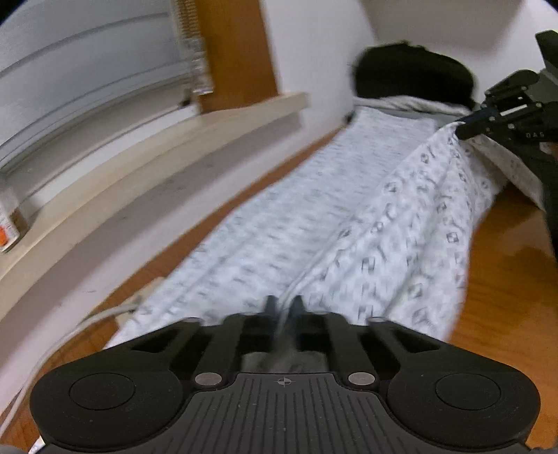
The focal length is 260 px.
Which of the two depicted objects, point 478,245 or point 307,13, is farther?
point 307,13

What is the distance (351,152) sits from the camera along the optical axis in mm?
393

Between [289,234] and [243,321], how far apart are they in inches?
6.32

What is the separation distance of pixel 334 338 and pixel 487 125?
0.884 feet

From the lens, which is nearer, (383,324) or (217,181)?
(383,324)

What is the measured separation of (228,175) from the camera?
34.5 centimetres

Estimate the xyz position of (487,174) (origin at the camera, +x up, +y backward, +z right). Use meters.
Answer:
(0.070, -0.223, 0.230)

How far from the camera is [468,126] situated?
0.697 feet

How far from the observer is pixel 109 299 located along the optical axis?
233 millimetres

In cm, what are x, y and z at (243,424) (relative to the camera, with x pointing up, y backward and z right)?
(-4.1, -4.5, -0.9)

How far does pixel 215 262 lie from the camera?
0.764ft

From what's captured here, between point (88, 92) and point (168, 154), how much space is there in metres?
0.151

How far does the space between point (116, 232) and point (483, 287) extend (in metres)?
0.348

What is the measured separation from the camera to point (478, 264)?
0.179 metres

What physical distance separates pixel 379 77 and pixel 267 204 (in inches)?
18.45

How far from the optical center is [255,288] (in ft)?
0.655

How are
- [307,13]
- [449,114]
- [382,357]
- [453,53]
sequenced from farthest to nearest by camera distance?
[453,53] → [449,114] → [307,13] → [382,357]

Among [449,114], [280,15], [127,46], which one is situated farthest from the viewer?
[449,114]

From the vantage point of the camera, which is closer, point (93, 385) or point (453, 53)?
point (93, 385)

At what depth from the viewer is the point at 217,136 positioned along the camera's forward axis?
270 mm

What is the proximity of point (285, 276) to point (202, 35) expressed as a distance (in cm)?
33.6

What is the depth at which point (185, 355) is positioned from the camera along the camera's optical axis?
0.071m

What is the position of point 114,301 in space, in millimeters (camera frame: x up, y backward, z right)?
(-69, -230, -182)
